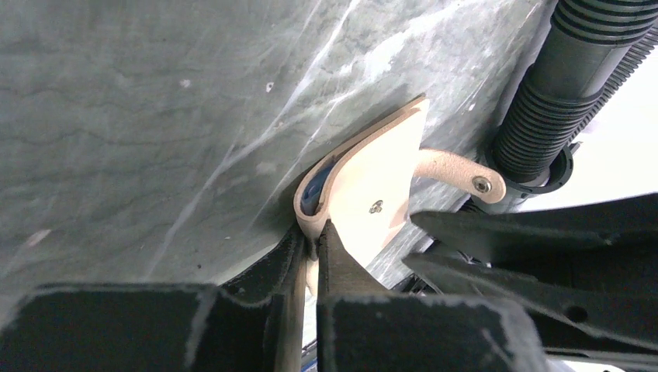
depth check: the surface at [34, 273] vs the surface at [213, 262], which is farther The surface at [213, 262] is further away.
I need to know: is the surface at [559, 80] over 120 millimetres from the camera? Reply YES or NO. YES
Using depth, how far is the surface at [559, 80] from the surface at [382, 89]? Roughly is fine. That's roughly 140 millimetres.
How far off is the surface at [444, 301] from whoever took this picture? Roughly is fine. Estimated at 33 millimetres.
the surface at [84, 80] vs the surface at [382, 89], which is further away It would be the surface at [382, 89].
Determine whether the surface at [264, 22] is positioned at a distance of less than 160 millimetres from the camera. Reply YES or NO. YES
